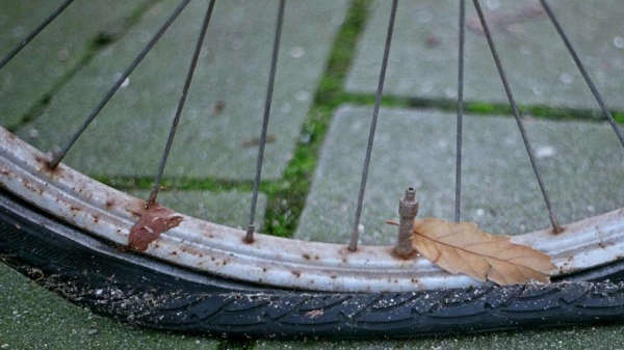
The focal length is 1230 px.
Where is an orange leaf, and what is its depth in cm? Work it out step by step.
Pixel: (478, 252)
Opposite edges: (413, 234), (550, 273)
Size in the image = √((550 − 413)² + (273 − 234)²) = 142 px
True size ≈ 7.2 cm
Depth = focal length × true size ÷ size in the image = 1230 × 7.2 ÷ 142 = 62.4 cm
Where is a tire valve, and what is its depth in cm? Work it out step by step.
Pixel: (407, 222)
Opposite edges: (403, 258), (410, 187)
Size in the image = √((410 − 403)² + (258 − 187)²) = 71 px
True size ≈ 3.5 cm
Depth = focal length × true size ÷ size in the image = 1230 × 3.5 ÷ 71 = 60.6 cm
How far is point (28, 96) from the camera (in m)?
0.81
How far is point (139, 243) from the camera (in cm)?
61.2
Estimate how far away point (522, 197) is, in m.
0.71
